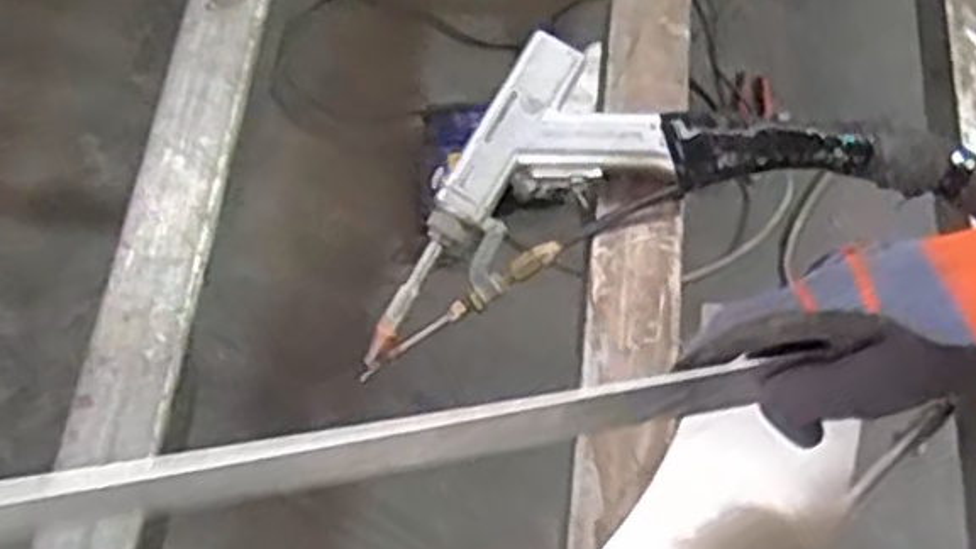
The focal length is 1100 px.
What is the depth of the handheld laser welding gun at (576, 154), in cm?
73.4
